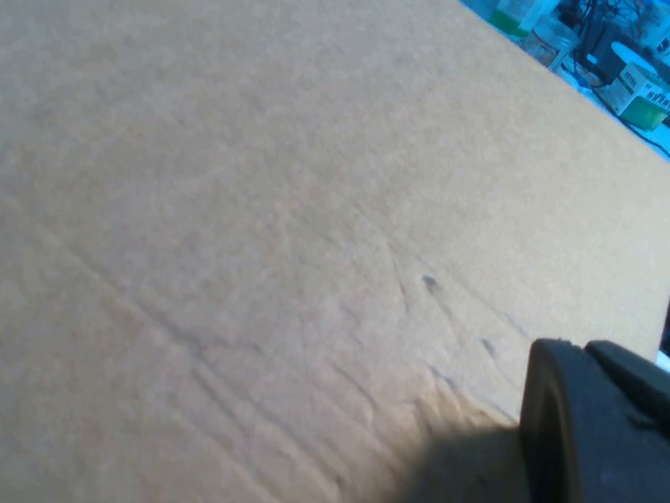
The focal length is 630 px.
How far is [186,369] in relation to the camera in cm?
12.4

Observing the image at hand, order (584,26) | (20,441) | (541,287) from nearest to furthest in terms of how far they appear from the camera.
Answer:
(20,441)
(541,287)
(584,26)

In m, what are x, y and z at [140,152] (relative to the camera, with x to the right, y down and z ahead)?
(-0.046, -0.026, 0.156)

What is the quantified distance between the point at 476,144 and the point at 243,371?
140 mm

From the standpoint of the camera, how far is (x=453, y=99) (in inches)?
9.65

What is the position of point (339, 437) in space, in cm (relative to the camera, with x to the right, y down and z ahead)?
(0.2, 3.6, 12.9)

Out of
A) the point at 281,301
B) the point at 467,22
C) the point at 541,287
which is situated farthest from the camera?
the point at 467,22

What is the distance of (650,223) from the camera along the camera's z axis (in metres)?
0.251

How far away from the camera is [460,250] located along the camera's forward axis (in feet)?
0.609

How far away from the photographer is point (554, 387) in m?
0.098

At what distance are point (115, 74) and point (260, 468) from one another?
0.111 meters

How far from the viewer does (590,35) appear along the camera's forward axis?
153.2 centimetres

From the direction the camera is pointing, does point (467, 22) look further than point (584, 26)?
No

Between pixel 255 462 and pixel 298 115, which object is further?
pixel 298 115

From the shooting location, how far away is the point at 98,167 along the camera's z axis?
147mm

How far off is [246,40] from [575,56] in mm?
1383

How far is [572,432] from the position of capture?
84 mm

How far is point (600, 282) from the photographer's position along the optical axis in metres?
0.208

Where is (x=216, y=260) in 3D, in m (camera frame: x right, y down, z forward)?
(-0.026, 0.000, 0.144)

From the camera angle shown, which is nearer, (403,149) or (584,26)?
(403,149)

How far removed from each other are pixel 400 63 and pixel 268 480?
17.7 centimetres

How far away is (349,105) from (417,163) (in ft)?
0.099

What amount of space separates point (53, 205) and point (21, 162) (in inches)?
0.52
